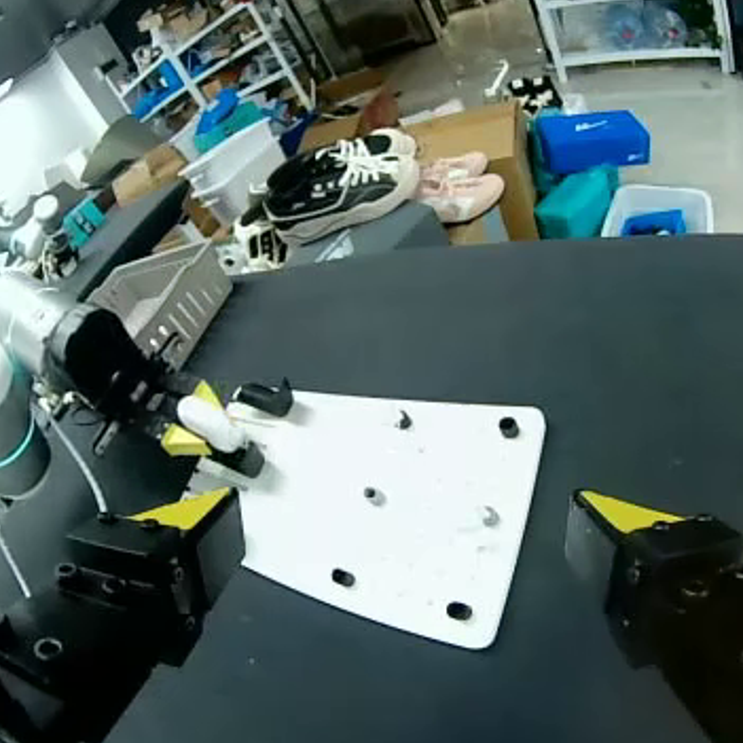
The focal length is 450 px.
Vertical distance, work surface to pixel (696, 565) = 7.1 inches
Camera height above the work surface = 10.4 inches
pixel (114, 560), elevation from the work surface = 8.7 inches
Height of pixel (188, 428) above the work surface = 3.0 inches
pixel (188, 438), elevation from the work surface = 2.8 inches
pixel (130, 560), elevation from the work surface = 8.7 inches
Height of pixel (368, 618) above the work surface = 0.0 inches
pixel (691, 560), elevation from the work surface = 7.2 inches
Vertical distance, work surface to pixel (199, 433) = 2.8 inches
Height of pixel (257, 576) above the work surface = 0.0 inches
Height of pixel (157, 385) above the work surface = 3.5 inches
